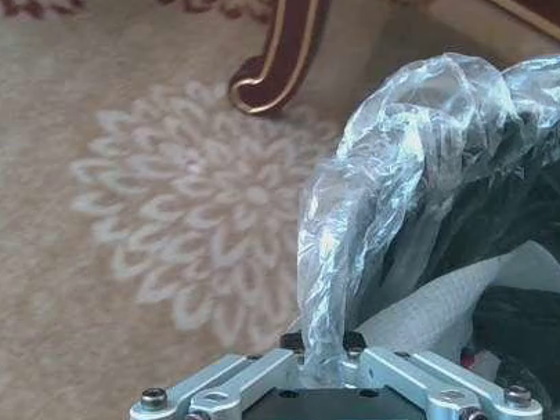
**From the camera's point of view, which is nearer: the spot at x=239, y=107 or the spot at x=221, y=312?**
spot at x=221, y=312

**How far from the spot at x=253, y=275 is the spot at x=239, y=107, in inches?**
11.1

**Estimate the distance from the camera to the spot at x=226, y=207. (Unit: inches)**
27.2

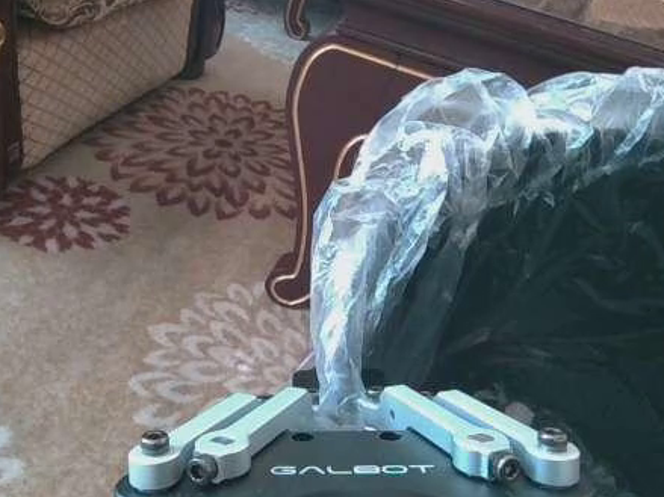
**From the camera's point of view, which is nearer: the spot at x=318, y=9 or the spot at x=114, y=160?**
spot at x=114, y=160

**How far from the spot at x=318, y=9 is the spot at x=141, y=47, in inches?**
39.6

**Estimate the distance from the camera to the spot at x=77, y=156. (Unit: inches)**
43.3

